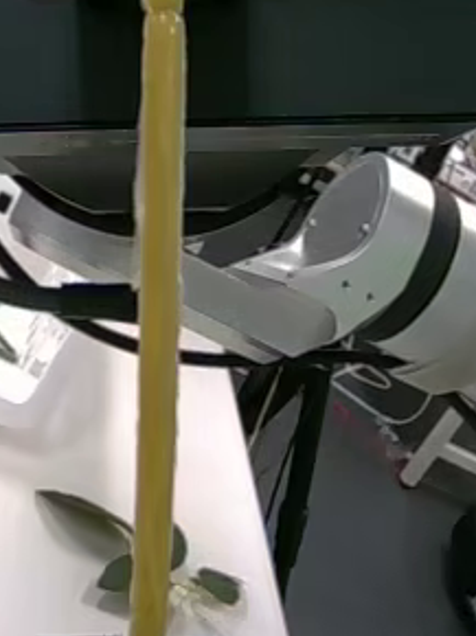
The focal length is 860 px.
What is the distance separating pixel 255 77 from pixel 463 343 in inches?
8.86

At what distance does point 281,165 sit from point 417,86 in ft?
0.16

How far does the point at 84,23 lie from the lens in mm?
111

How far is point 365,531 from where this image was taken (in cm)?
244.2

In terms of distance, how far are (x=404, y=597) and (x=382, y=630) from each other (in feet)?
0.66

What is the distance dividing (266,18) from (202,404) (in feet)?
2.32

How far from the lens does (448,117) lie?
118 mm

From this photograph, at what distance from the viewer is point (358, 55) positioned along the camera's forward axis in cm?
11.6

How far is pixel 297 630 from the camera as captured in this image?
1.93 m

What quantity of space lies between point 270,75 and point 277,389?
105.9 centimetres

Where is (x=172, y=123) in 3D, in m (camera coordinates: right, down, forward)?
(-0.005, -0.016, 0.069)

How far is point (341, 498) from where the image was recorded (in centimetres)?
253.2

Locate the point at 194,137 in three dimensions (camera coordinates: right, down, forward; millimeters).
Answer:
(-6, -26, 122)

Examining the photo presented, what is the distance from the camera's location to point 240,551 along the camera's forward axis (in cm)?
64.0

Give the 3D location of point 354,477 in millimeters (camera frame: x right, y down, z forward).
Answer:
(341, 470, 2698)

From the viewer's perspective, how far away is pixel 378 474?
9.175 feet

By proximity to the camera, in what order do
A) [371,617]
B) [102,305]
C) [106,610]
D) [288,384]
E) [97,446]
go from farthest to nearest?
[371,617] > [288,384] > [97,446] > [106,610] > [102,305]

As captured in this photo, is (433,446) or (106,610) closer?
(106,610)

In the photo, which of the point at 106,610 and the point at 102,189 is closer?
the point at 102,189

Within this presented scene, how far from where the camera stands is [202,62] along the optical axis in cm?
11.4

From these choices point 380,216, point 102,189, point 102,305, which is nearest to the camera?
point 102,189

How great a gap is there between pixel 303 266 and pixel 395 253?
3.2 centimetres

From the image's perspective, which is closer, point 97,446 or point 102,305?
point 102,305
